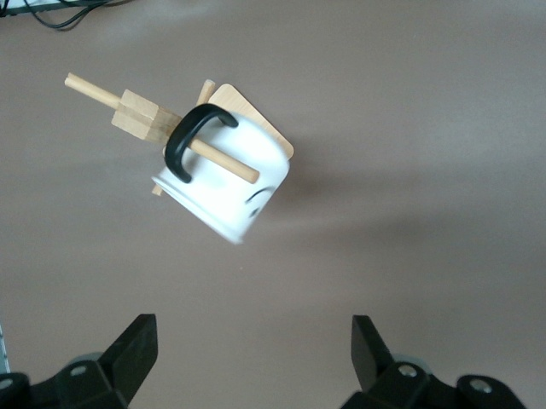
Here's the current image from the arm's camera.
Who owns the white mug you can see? I can't tell who owns the mug from the photo.
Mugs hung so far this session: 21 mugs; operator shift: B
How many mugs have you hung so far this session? I have hung 21 mugs so far this session.
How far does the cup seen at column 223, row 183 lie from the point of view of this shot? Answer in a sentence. It's roughly 26.4 cm from the lens.
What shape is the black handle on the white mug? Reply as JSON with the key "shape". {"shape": "curved"}
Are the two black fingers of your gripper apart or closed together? Apart (open)
